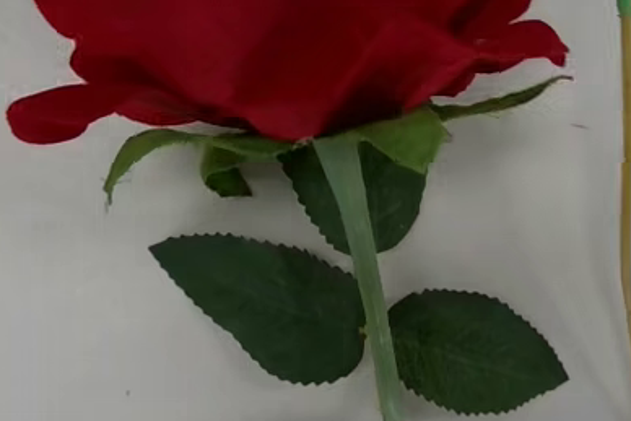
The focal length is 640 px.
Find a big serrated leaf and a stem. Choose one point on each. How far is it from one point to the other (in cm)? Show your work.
Big serrated leaf: at (449, 350), depth ≈ 16.7 cm
Stem: at (340, 161), depth ≈ 12.1 cm
Difference across the image ≈ 5.3 cm
Depth difference = 16.7 - 12.1 = 4.6 cm
Total distance = sqrt(difference across the image^2 + depth difference^2) = sqrt(5.3^2 + 4.6^2) = 7.0 cm
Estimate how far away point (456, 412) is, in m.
0.168
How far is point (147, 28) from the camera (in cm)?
8.4
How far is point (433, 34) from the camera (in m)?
0.085
